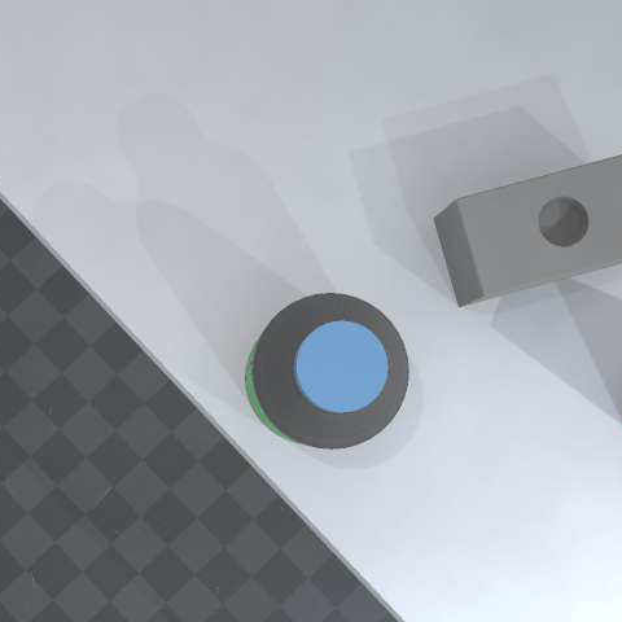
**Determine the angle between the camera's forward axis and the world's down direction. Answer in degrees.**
7 deg

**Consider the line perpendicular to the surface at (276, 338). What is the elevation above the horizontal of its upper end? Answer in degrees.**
31 deg

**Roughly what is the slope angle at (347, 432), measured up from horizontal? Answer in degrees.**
59 deg

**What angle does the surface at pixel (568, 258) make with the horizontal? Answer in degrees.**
0 deg

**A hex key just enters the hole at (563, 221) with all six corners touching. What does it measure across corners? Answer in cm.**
2 centimetres

